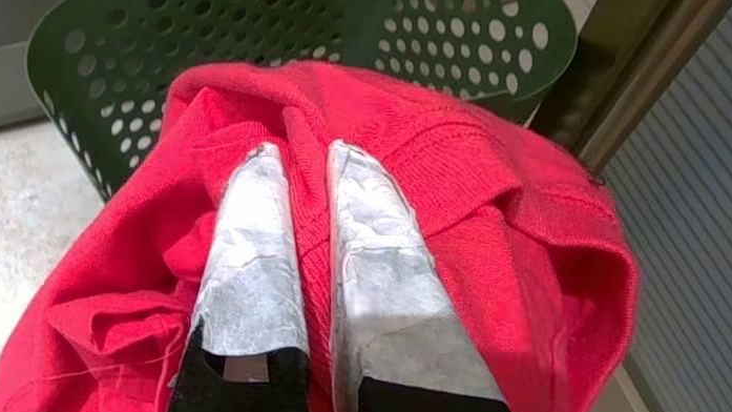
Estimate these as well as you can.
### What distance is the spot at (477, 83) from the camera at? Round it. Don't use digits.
twenty-six inches

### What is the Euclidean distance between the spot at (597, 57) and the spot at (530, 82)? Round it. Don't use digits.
three inches

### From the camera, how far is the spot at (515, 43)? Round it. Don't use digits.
twenty-four inches

